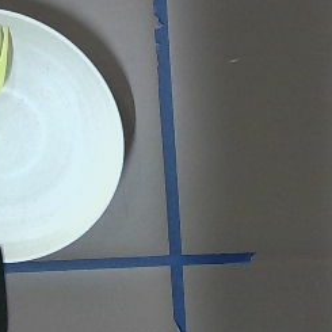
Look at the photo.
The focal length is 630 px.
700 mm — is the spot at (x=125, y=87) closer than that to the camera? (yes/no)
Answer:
yes
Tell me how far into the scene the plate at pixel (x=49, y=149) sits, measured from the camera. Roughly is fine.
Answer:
Roughly 484 mm from the viewpoint.
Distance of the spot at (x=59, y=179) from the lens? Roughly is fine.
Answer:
It's roughly 492 mm from the lens.
